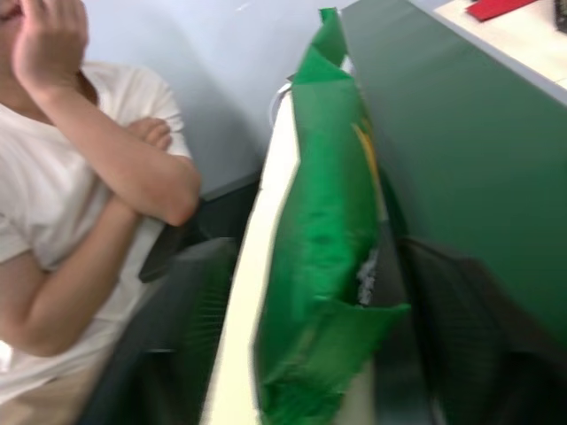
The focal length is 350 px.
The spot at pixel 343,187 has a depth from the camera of 3.4 inches.
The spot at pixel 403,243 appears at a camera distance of 3.9 inches.
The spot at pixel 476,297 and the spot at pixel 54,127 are 21.8 inches apart.
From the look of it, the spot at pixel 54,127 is 18.7 inches from the camera.
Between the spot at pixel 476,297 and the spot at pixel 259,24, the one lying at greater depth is the spot at pixel 259,24.
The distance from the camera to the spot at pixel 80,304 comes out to 19.6 inches.
